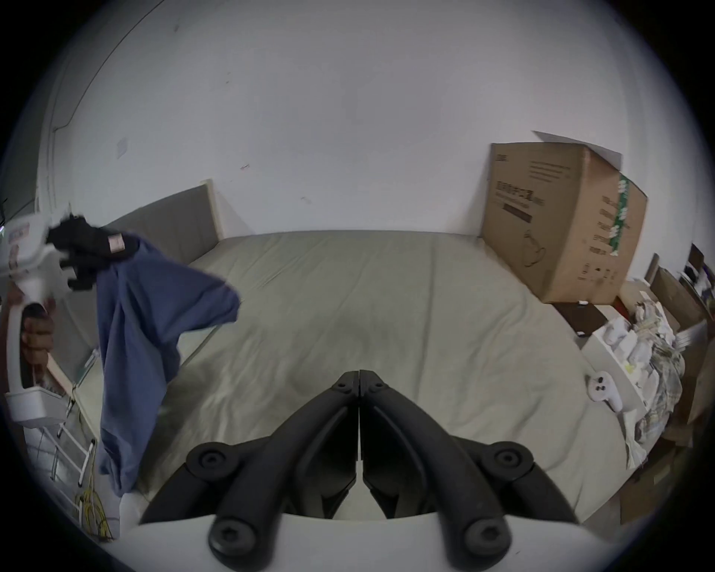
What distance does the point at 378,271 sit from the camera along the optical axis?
2.206ft

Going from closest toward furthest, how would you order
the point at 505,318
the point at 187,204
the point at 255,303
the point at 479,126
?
the point at 505,318, the point at 255,303, the point at 479,126, the point at 187,204

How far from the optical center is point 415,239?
92.2 centimetres

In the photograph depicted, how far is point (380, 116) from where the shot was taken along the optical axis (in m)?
0.751

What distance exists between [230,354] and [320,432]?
43.5 centimetres

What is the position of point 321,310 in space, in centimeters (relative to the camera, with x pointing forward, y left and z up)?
(51.8, 8.8, -5.9)

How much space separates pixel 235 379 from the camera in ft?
1.118

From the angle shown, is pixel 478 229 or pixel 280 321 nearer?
pixel 280 321

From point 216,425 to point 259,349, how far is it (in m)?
0.187

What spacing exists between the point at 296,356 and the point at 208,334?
25.6 centimetres

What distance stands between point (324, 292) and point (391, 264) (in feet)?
0.871

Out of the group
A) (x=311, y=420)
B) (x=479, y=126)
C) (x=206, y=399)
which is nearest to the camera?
(x=311, y=420)

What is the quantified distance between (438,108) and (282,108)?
28.88 inches

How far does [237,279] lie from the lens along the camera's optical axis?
66.6 cm

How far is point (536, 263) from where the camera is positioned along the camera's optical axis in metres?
0.541

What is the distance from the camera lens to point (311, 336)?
44.3 cm

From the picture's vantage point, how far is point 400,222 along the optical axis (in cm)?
102.6

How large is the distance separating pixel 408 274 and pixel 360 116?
2.482 ft

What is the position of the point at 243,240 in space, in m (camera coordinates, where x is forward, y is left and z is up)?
(1.035, 0.622, 0.252)

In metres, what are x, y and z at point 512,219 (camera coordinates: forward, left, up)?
(0.678, -0.629, 0.269)

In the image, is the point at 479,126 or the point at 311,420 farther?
the point at 479,126

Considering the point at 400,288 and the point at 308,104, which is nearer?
the point at 400,288

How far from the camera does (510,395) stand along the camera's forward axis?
0.940 feet
